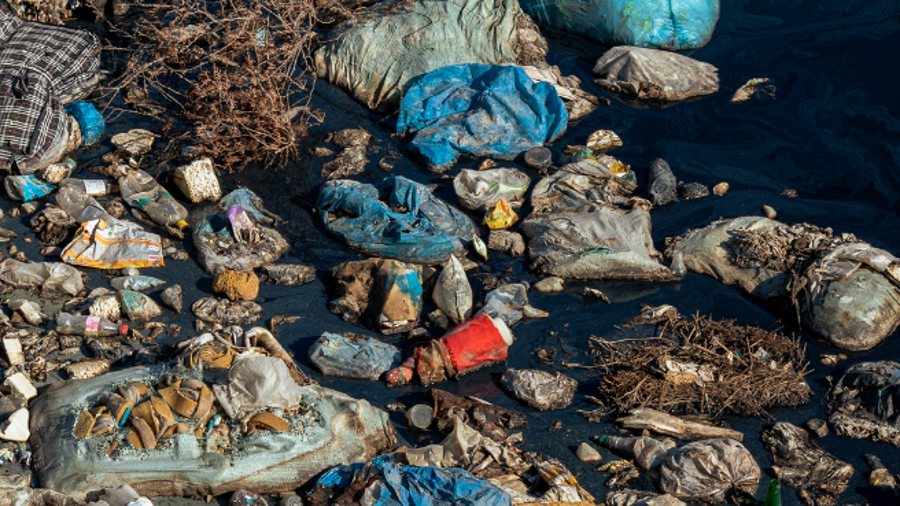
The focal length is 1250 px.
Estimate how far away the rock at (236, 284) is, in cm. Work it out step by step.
Endpoints: (212, 284), (259, 284)
Real size ≈ 16.4 cm
Size in the image = 259 - 212 = 47 px
Distance = focal length * real size / size in the image = 1250 * 16.4 / 47 = 436.2 cm
